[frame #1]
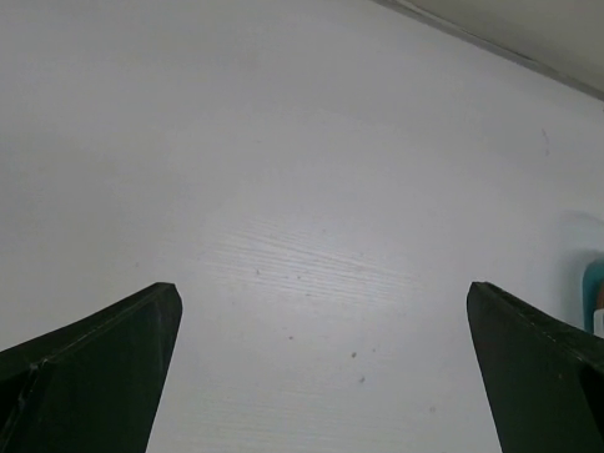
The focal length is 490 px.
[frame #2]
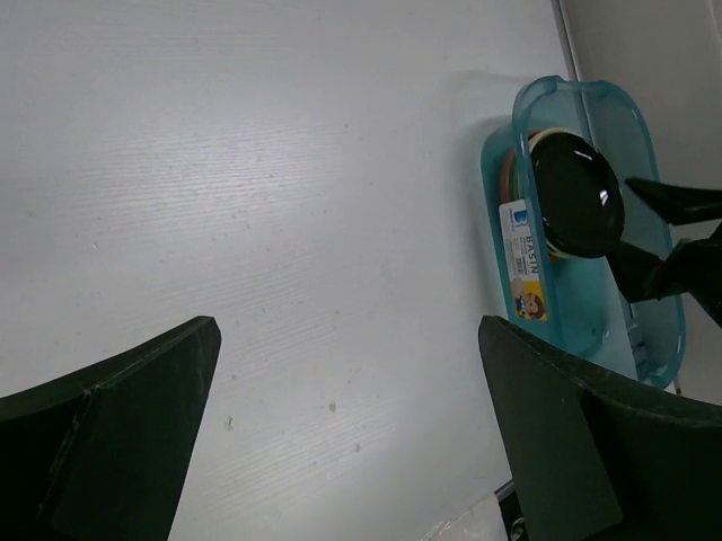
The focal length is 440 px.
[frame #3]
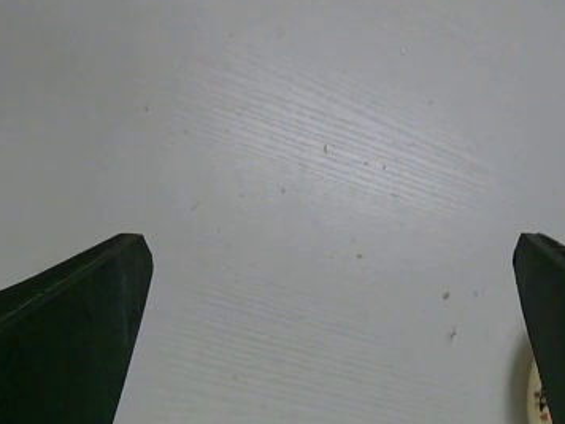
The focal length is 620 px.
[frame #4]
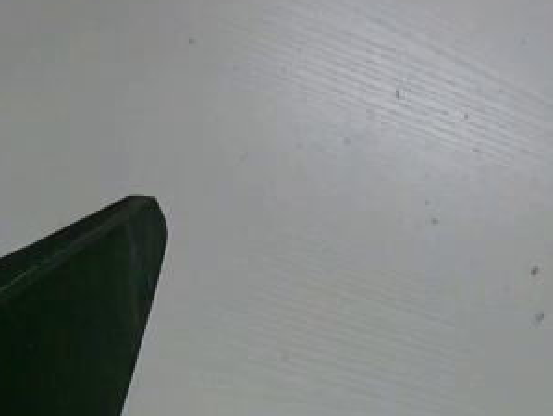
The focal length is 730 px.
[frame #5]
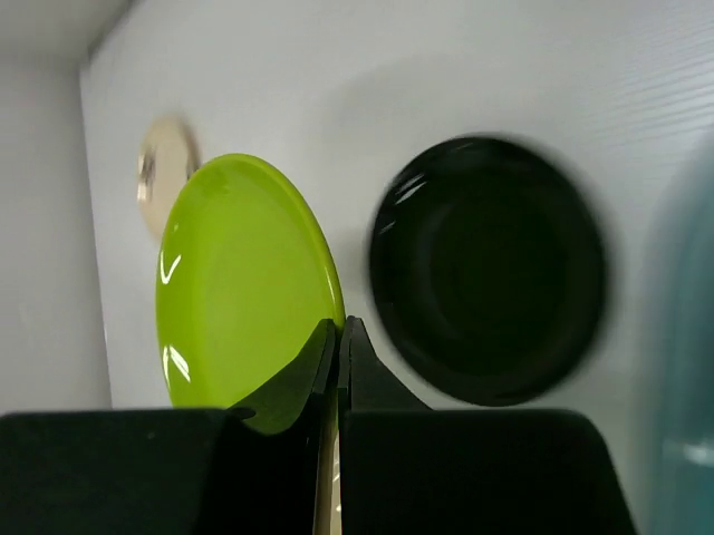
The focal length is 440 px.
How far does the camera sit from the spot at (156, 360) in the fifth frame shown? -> The distance between the lens and the spot at (156, 360) in the fifth frame shown is 62.2 cm.
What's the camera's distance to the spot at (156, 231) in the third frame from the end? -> The depth at the spot at (156, 231) in the third frame from the end is 36.5 cm.
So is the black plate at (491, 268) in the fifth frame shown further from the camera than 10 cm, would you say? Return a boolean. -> true
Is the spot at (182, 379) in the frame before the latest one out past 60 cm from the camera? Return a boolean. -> false
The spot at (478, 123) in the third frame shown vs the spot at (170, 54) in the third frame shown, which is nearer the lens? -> The spot at (478, 123) in the third frame shown and the spot at (170, 54) in the third frame shown differ in depth, and the closer of them is the spot at (170, 54) in the third frame shown.
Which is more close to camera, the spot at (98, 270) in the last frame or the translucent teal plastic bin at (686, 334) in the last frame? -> Of the spot at (98, 270) in the last frame and the translucent teal plastic bin at (686, 334) in the last frame, the camera is closer to the translucent teal plastic bin at (686, 334) in the last frame.
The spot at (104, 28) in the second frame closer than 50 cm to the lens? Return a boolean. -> true
